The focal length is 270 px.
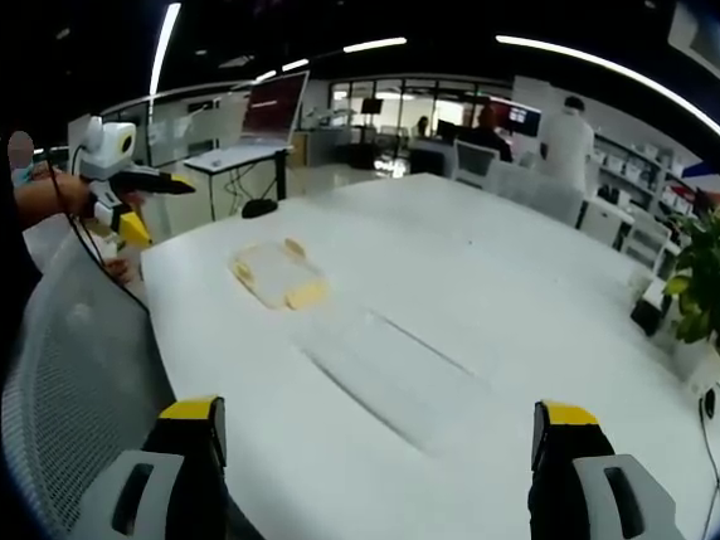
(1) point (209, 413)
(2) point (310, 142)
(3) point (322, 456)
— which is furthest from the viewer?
(2) point (310, 142)

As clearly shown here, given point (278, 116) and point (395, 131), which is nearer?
point (278, 116)

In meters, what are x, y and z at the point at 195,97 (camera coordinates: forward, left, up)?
(4.120, 3.665, 3.852)

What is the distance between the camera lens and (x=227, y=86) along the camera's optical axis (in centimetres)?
439.1

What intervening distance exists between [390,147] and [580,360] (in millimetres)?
5633

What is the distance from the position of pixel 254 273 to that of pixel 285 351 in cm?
17.6

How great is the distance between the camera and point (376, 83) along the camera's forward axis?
5054 millimetres

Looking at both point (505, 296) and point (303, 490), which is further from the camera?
point (505, 296)

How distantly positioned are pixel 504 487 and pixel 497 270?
39.3cm

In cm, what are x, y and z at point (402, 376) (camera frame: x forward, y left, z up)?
(26.3, -4.4, -11.3)

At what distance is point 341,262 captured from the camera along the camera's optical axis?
1.490 ft

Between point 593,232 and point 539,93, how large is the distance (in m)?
4.074

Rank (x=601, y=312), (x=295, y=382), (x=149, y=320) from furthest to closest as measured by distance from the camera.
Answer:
1. (x=601, y=312)
2. (x=149, y=320)
3. (x=295, y=382)

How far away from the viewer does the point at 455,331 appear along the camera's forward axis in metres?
0.322

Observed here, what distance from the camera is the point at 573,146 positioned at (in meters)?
1.569

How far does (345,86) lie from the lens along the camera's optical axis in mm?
5185

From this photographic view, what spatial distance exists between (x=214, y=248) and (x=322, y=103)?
6.169m

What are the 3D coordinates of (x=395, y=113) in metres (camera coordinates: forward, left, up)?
(5.141, -0.739, 3.469)

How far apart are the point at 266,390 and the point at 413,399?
0.149 metres

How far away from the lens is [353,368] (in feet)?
0.891

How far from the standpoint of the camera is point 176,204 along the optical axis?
1841 mm

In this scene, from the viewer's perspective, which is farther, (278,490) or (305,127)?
(305,127)

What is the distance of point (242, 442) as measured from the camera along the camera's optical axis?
0.188 metres
